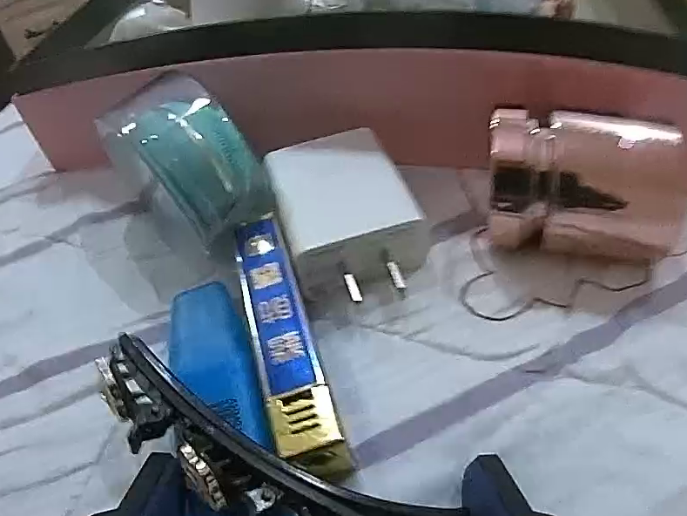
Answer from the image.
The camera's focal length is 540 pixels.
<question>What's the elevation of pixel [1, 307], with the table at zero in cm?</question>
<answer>Roughly 0.0 centimeters.</answer>
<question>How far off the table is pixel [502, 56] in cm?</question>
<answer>Roughly 4.5 centimeters.</answer>
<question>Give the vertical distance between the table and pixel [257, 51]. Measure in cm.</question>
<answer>Roughly 4.6 centimeters.</answer>
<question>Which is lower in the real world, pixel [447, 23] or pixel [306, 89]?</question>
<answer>Pixel [306, 89].</answer>
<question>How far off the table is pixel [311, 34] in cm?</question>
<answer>Roughly 5.0 centimeters.</answer>
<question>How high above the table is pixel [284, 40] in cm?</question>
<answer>Roughly 4.9 centimeters.</answer>
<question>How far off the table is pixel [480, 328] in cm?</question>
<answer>Roughly 0.0 centimeters.</answer>
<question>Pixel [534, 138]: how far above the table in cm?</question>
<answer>Roughly 3.7 centimeters.</answer>
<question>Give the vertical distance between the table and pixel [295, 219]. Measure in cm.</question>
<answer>Roughly 1.6 centimeters.</answer>
